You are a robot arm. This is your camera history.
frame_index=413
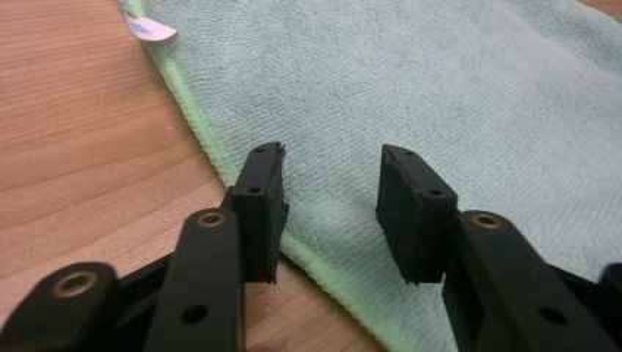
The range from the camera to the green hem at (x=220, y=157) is 4.1 inches.
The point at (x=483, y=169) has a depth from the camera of 4.7 inches.
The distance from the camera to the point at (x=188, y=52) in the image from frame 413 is 4.8 inches.
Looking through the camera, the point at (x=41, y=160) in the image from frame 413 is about 4.0 inches away.
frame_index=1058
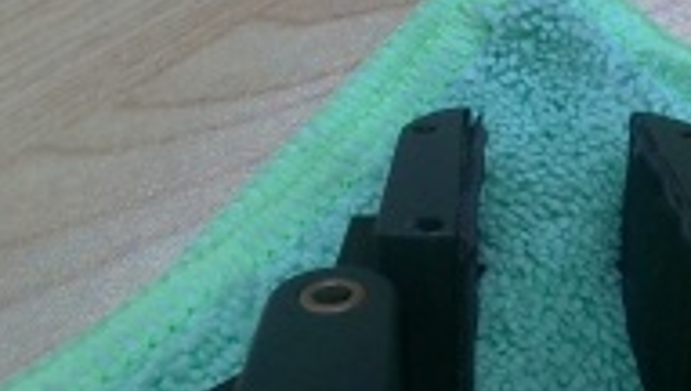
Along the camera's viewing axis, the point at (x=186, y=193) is 4.6 inches out.
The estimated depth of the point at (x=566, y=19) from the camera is 4.2 inches.
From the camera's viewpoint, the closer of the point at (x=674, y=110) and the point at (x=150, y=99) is the point at (x=674, y=110).
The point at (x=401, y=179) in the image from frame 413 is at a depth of 3.3 inches.
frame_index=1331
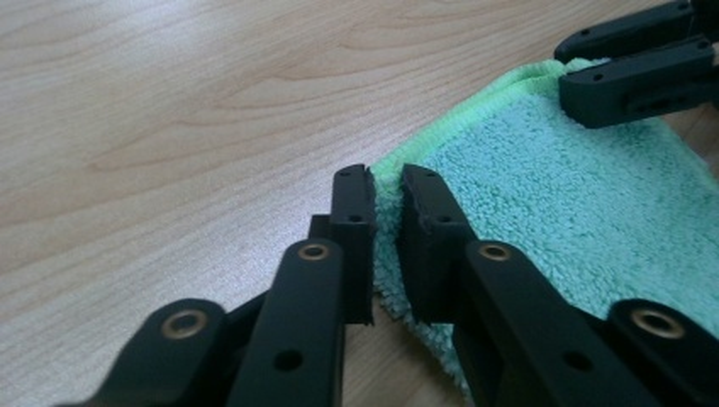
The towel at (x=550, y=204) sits 4.3 inches from the camera.
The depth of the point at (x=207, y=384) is 2.1 inches.
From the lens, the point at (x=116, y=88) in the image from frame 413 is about 4.8 inches away.
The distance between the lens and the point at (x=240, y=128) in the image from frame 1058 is 4.7 inches.
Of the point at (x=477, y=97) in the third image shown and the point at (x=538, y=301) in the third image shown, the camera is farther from the point at (x=477, y=97) in the third image shown.
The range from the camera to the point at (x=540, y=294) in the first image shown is 2.0 inches.
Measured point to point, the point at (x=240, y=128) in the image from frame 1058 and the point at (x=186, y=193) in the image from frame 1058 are 0.5 inches apart.
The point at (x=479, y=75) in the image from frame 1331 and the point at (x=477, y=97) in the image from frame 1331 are 0.8 inches apart.
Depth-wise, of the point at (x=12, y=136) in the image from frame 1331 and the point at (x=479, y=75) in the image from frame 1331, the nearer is the point at (x=12, y=136) in the image from frame 1331.
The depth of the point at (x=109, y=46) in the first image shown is 5.1 inches.
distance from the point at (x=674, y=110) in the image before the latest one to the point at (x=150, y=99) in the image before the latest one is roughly 3.0 inches
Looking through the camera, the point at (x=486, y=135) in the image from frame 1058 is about 4.1 inches away.
